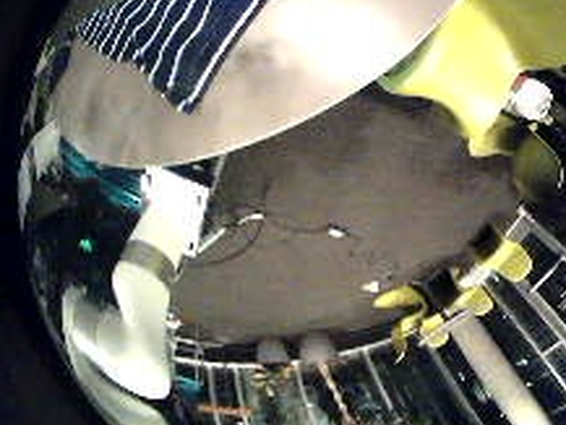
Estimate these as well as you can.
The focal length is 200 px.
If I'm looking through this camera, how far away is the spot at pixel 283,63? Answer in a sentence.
In this image, the depth of the spot at pixel 283,63 is roughly 19.9 centimeters.

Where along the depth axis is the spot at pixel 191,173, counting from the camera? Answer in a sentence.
The spot at pixel 191,173 has a depth from the camera of 37.9 centimeters.

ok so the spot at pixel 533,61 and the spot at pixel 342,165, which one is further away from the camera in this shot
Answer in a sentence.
Given the spot at pixel 533,61 and the spot at pixel 342,165, the farther one from the lens is the spot at pixel 342,165.

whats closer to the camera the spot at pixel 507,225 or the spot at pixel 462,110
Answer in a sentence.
Measured from the camera, the closer of the spot at pixel 507,225 and the spot at pixel 462,110 is the spot at pixel 462,110.

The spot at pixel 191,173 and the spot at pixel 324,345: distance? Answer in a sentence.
As the crow flies, the spot at pixel 191,173 to the spot at pixel 324,345 is 279.0 centimeters.

